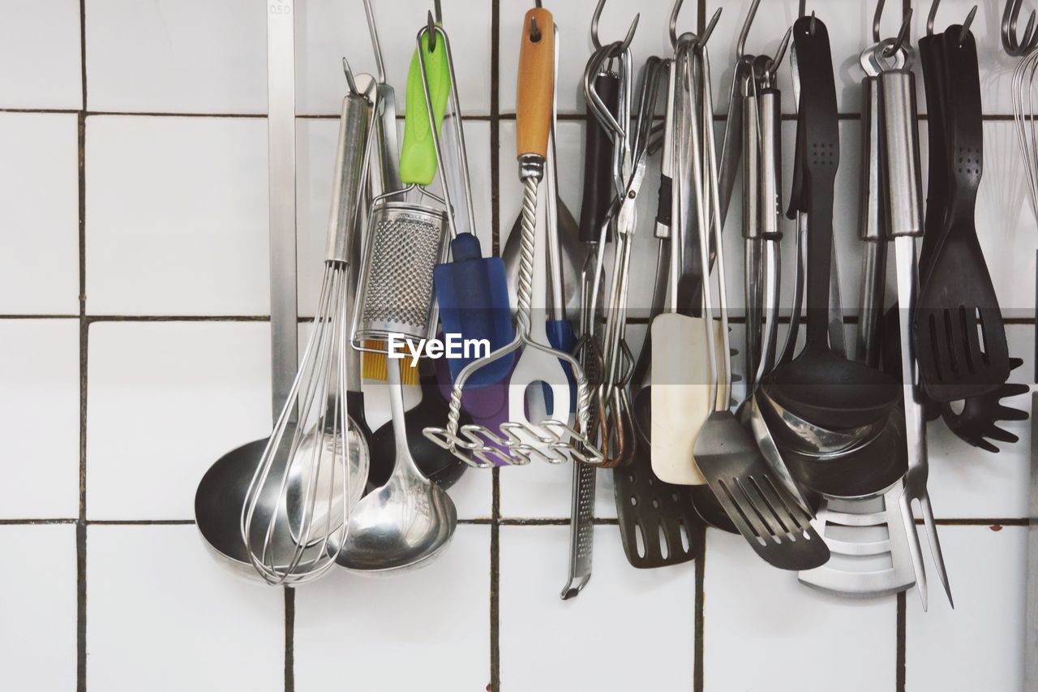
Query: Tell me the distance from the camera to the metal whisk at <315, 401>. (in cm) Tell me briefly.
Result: It's roughly 56.6 cm from the lens.
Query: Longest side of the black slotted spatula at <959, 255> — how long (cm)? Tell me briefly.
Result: That's around 24.3 cm.
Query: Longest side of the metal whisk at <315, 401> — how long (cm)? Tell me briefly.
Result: close to 34.7 cm
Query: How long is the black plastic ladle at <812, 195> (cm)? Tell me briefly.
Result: Probably 26.7 cm.
